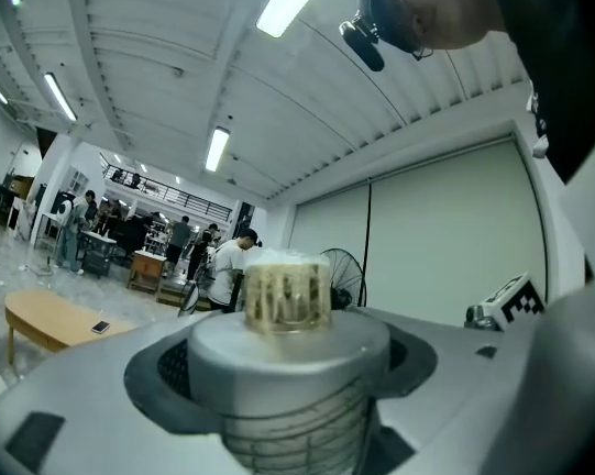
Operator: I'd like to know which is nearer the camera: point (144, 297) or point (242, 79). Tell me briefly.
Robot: Point (242, 79).
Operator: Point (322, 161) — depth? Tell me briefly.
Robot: Approximately 2.45 meters.
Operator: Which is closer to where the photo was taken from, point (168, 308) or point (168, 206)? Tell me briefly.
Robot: Point (168, 308), by the look of it.
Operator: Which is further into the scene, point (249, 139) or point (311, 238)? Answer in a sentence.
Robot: It would be point (311, 238).
